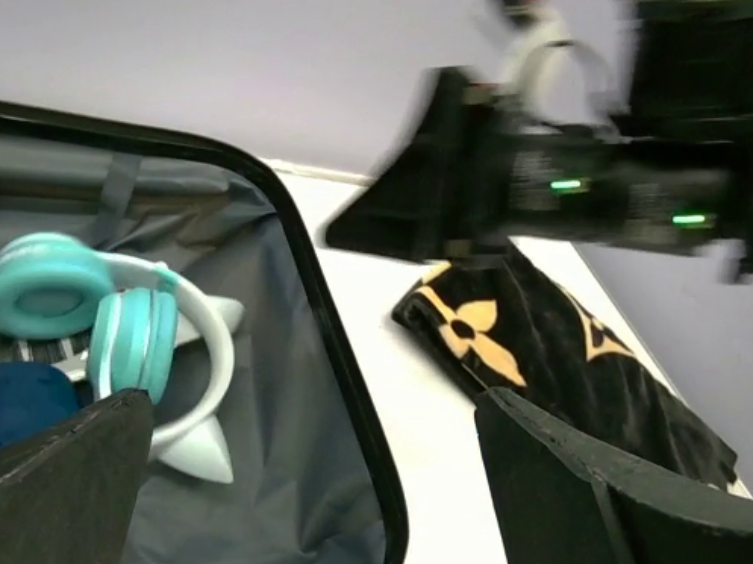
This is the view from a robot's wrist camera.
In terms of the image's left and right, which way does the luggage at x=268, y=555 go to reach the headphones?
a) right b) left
b)

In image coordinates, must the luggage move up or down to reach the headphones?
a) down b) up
b)

